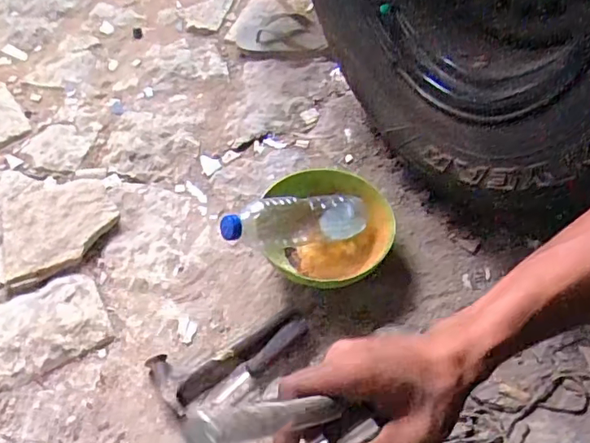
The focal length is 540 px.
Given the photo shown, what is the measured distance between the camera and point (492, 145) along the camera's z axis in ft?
2.031

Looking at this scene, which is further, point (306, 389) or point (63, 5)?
point (63, 5)

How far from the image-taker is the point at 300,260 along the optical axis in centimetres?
78.8

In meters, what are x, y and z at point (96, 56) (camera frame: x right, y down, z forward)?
(-0.414, -0.344, 1.127)

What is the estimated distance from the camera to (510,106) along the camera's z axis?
58.4 cm

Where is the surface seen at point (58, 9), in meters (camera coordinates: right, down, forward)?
(-0.530, -0.474, 1.208)

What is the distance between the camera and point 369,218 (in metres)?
0.774

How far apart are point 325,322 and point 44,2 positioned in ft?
3.300

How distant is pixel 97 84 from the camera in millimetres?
1093

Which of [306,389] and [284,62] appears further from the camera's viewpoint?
[284,62]

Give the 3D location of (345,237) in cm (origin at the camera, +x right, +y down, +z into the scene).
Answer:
(7.1, 2.2, 76.2)

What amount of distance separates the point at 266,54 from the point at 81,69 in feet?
1.259

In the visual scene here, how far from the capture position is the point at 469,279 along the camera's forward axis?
2.430ft

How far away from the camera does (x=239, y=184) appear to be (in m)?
0.892

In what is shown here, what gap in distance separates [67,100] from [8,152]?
0.159 meters

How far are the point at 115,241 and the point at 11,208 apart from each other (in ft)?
0.614

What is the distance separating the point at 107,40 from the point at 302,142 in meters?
0.539

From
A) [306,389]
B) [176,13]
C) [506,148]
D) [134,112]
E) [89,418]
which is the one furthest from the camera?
[176,13]

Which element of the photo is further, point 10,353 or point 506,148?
point 10,353

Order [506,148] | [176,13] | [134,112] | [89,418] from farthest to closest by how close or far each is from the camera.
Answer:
[176,13] > [134,112] > [89,418] > [506,148]

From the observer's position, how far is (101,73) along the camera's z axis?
43.55 inches

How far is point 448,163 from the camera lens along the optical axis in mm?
692

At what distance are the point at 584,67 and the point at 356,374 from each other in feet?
1.162
